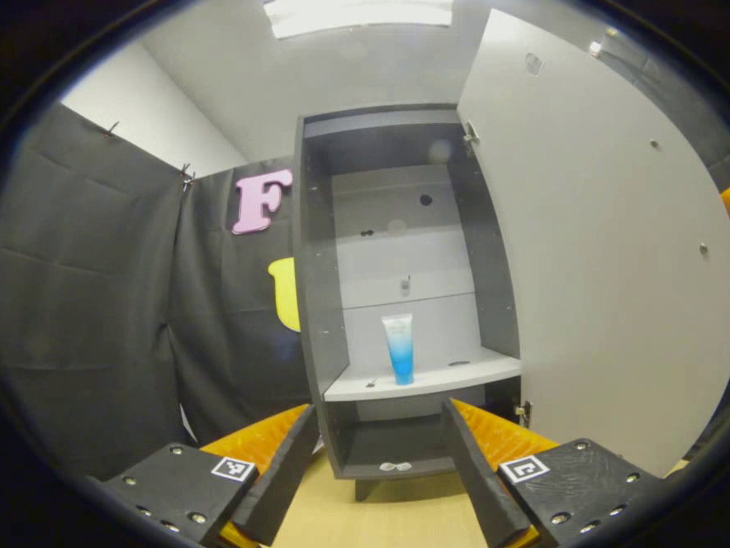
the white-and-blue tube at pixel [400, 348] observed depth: 46.0 cm
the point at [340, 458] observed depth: 40.7 cm
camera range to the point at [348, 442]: 48.8 cm
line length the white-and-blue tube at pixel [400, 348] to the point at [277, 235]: 91.8 cm
